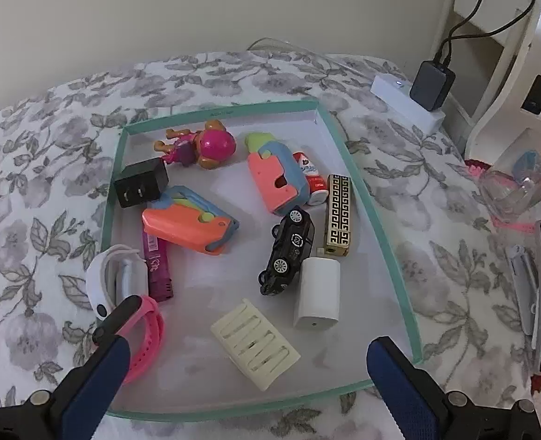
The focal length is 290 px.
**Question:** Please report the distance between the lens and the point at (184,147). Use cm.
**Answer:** 27 cm.

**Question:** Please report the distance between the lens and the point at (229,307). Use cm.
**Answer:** 21 cm.

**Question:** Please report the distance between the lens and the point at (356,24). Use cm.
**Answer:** 44 cm.

